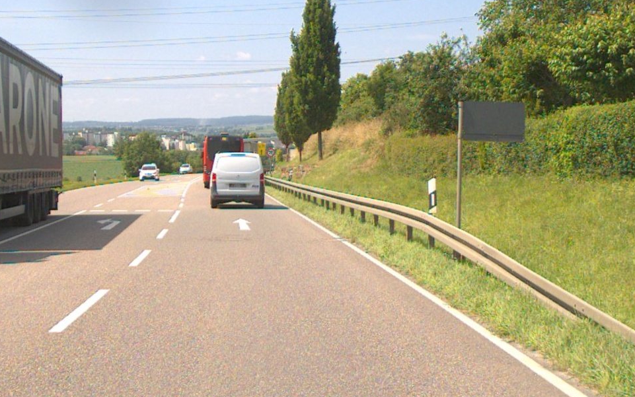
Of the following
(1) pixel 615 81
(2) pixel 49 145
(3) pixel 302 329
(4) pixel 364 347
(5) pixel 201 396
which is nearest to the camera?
(5) pixel 201 396

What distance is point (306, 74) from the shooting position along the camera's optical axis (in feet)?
222

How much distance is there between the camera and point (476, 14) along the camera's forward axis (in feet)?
151

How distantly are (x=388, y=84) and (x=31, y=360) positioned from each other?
62335 mm

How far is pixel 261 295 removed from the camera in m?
12.5

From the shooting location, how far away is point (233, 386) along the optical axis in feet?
24.2

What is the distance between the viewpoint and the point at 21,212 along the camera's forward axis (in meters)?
25.0

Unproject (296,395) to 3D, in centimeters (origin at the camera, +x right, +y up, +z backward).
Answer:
(-14, -125, -718)

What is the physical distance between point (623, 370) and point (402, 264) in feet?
28.3

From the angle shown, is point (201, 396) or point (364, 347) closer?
point (201, 396)

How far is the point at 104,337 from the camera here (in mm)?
9378

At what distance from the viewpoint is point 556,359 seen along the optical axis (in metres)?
8.37

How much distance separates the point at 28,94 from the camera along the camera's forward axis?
83.8ft

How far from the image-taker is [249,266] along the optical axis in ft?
53.0

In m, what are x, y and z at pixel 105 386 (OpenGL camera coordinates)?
(-1.47, -1.24, -7.40)

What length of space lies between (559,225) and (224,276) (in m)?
5.81

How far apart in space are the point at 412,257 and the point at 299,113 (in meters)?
54.0

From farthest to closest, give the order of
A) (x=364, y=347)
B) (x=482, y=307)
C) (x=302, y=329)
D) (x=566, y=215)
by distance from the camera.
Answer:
1. (x=566, y=215)
2. (x=482, y=307)
3. (x=302, y=329)
4. (x=364, y=347)

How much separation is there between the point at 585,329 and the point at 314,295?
4550 millimetres

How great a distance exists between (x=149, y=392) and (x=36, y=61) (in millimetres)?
20941

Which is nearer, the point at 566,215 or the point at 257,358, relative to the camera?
the point at 257,358

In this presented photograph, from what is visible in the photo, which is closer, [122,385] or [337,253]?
[122,385]

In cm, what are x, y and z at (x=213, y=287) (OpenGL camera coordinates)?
(-130, -105, -1322)
